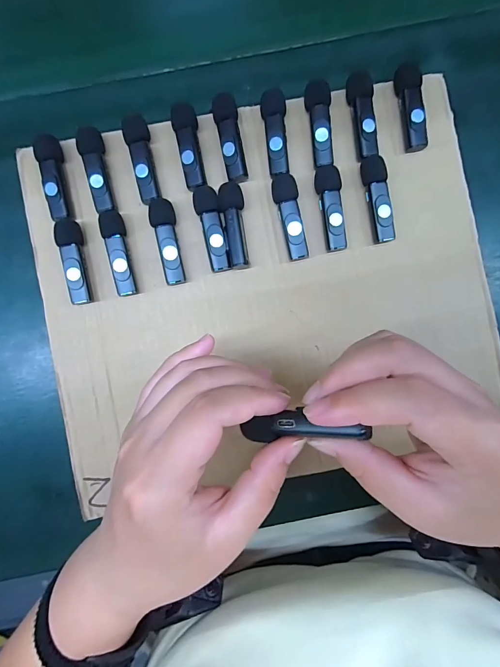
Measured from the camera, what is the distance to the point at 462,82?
0.307 meters

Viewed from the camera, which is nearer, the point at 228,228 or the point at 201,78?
the point at 228,228

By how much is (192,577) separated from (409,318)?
0.230 m

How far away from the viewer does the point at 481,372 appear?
0.283 metres

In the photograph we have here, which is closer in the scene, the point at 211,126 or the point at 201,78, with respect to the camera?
the point at 211,126

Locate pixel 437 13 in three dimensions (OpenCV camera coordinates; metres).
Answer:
(0.163, -0.279, 0.300)

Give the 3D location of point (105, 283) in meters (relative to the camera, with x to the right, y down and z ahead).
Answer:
(-0.117, -0.041, 0.284)

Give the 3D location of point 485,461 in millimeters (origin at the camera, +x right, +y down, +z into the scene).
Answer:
(91, 49, 139)

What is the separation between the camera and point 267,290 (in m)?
0.284

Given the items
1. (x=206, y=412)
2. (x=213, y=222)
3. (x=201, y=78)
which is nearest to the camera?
(x=206, y=412)

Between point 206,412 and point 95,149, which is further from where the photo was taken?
point 95,149

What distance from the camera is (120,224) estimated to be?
0.272m

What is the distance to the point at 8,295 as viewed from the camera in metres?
0.309

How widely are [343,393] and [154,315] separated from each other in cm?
18.1

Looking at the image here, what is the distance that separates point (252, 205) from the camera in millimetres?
283

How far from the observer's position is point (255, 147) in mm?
281

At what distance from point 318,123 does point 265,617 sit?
0.334 metres

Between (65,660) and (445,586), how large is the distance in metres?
0.219

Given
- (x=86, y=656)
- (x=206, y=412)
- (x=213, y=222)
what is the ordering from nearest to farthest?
(x=206, y=412), (x=86, y=656), (x=213, y=222)

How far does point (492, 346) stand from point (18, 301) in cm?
39.9

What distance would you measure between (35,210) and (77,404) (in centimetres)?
15.9

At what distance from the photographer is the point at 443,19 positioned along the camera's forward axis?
0.302 meters

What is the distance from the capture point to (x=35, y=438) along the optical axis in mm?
312
